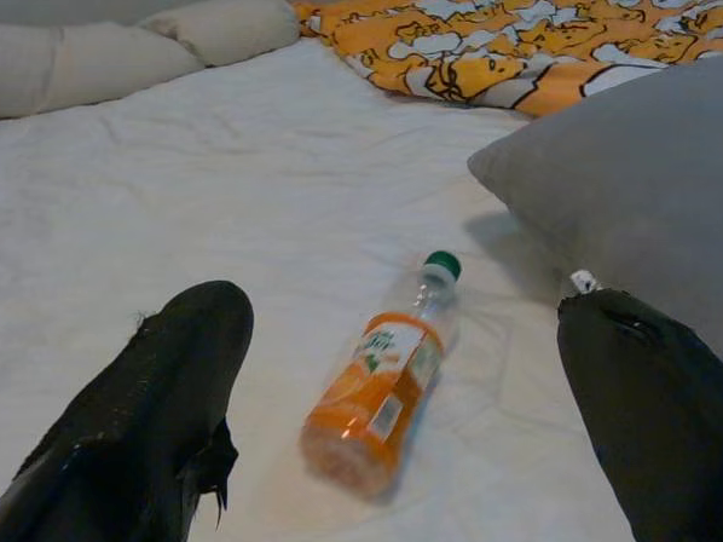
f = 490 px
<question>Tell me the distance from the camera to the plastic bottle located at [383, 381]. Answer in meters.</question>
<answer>~0.272 m</answer>
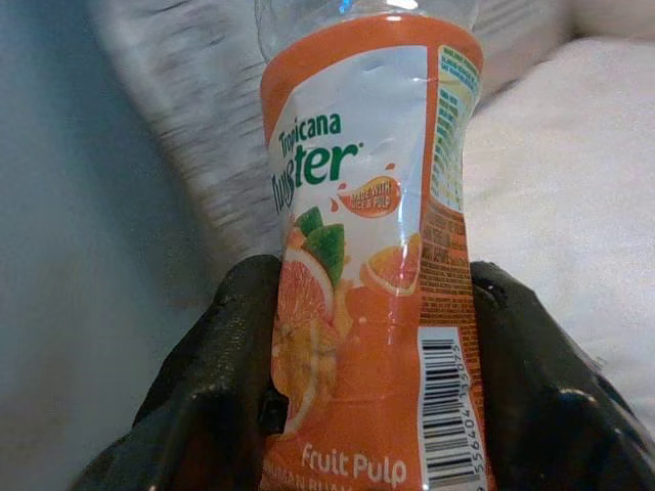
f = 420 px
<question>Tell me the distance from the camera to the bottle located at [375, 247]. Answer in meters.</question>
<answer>~0.071 m</answer>
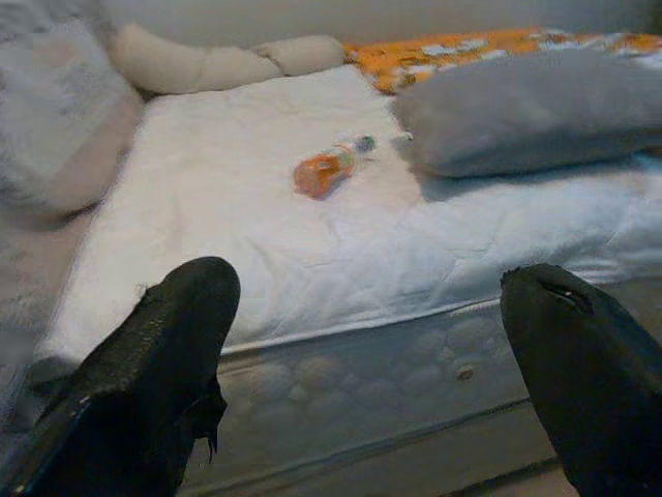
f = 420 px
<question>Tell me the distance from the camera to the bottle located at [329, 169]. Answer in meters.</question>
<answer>~0.644 m</answer>
